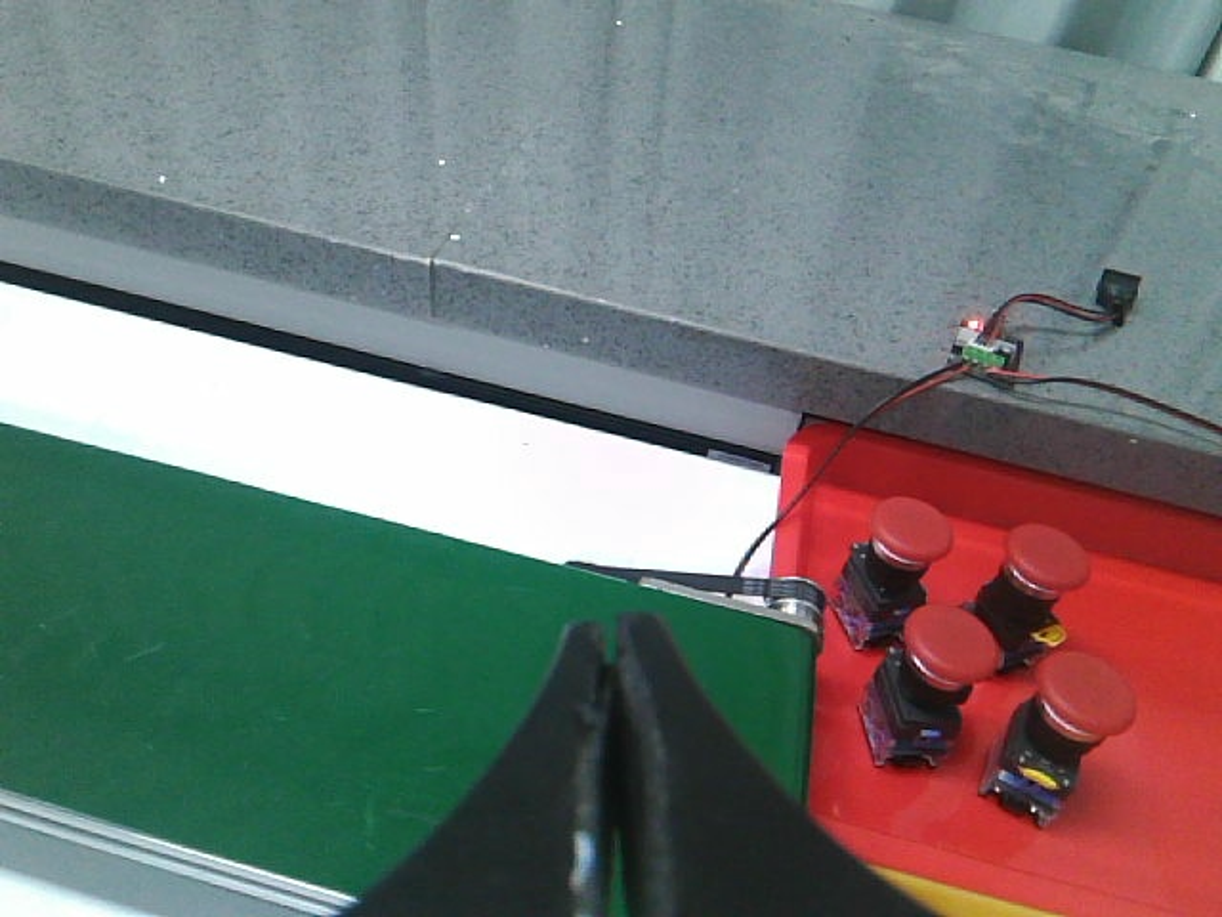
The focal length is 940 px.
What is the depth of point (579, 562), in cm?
46.7
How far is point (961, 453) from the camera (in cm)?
52.0
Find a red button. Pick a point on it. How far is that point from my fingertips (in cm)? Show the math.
Where the fingertips would meet: pixel (628, 694), depth: about 11.7 cm
Red button: pixel (909, 533), depth: about 42.7 cm
Forward = object depth - fingertip depth = 42.7 - 11.7 = 31.0 cm
Right of the fingertips: about 13.5 cm
Down from the fingertips: about 1.2 cm
Straight-line distance = sqrt(forward^2 + right^2 + down^2) = sqrt(31.0^2 + 13.5^2 + 1.2^2) = 33.8 cm
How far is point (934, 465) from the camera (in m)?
0.53
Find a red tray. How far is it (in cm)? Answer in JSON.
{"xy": [1135, 841], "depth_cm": 40.9}
